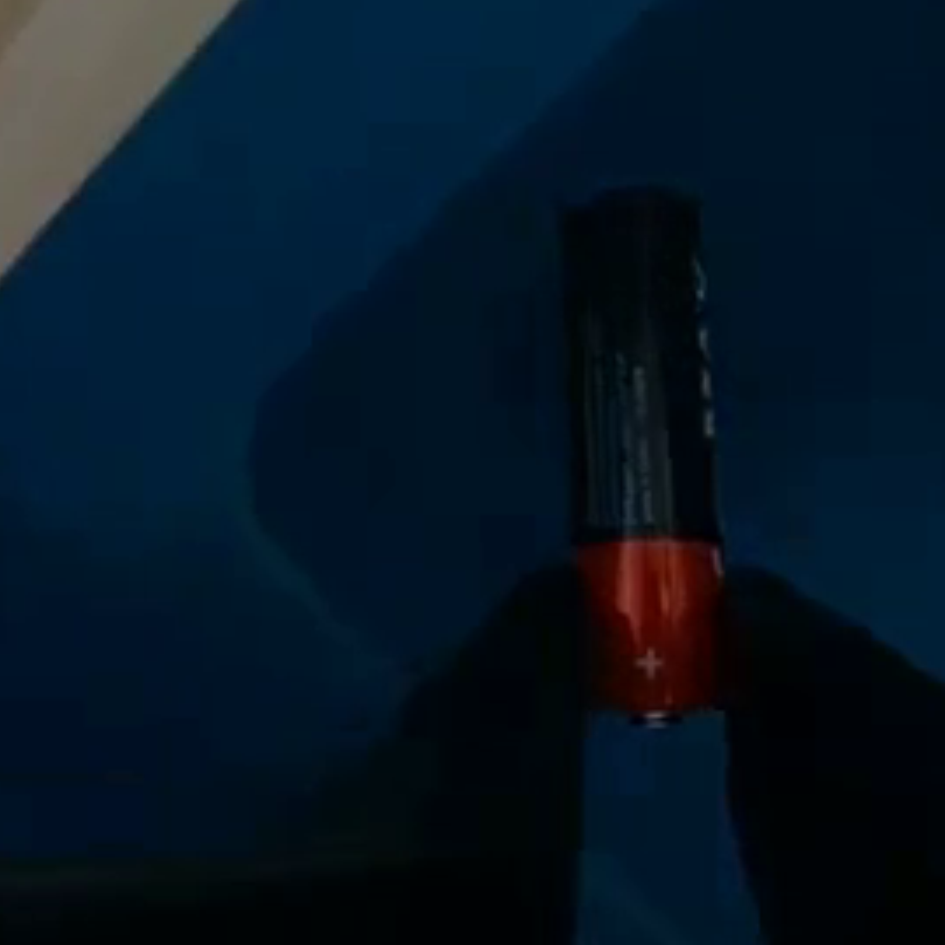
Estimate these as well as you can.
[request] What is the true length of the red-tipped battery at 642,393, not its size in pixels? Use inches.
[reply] 1.9
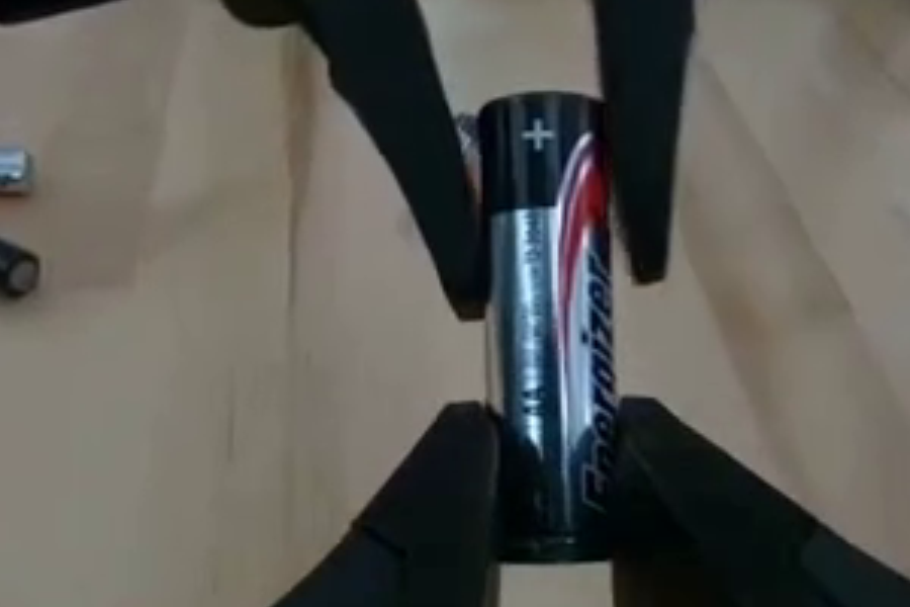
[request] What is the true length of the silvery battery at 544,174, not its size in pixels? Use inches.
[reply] 2.0
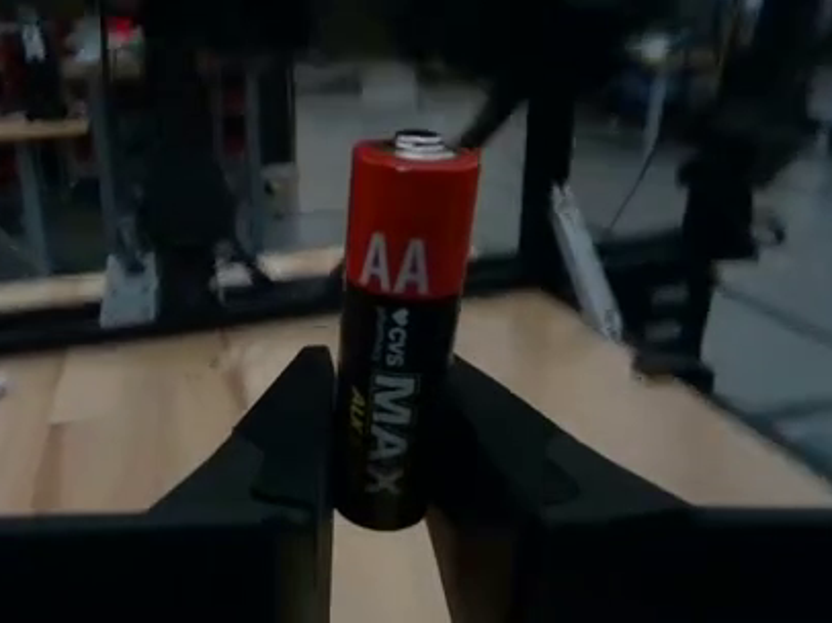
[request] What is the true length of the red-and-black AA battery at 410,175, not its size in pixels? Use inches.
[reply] 2.0
